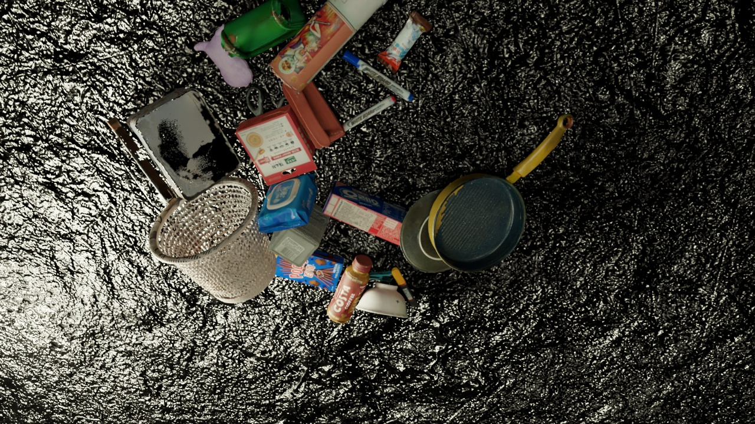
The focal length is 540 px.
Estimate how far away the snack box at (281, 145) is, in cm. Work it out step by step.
Edges: (260, 114), (295, 176)
Actual size ≈ 13.5 cm
Size in pixels = √((295 − 260)² + (176 − 114)²) = 71 px
Distance from the camera = focal length × actual size / size in pixels = 540 × 13.5 / 71 = 102.7 cm
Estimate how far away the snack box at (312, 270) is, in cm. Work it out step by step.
Edges: (276, 257), (340, 275)
Actual size ≈ 14.8 cm
Size in pixels = √((340 − 276)² + (275 − 257)²) = 66 px
Distance from the camera = focal length × actual size / size in pixels = 540 × 14.8 / 66 = 121.1 cm
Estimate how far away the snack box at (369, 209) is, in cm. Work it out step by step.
Edges: (328, 196), (401, 227)
Actual size ≈ 16.1 cm
Size in pixels = √((401 − 328)² + (227 − 196)²) = 79 px
Distance from the camera = focal length × actual size / size in pixels = 540 × 16.1 / 79 = 110.1 cm
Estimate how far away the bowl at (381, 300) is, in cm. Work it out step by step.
Edges: (356, 305), (408, 315)
Actual size ≈ 11.7 cm
Size in pixels = √((408 − 356)² + (315 − 305)²) = 53 px
Distance from the camera = focal length × actual size / size in pixels = 540 × 11.7 / 53 = 119.2 cm
